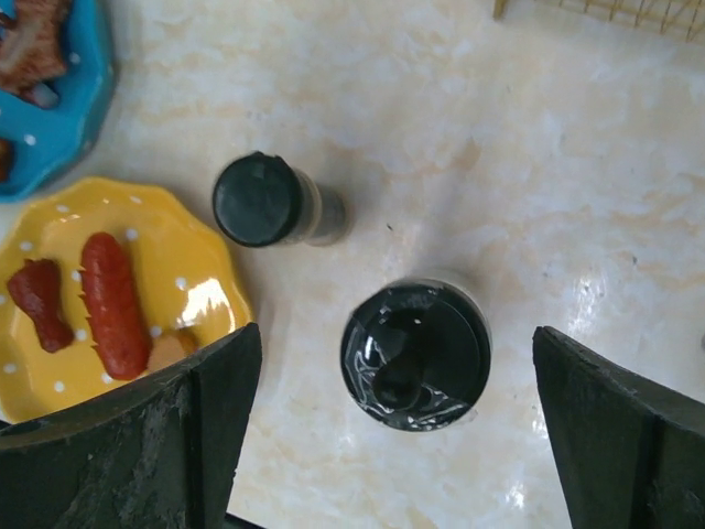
Query: Is the red sausage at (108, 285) in the direction the gripper goes when it moves left in the camera image?
Result: yes
Query: If the camera were level and pointing due north, would the red sausage be toward the west or east?
Result: west
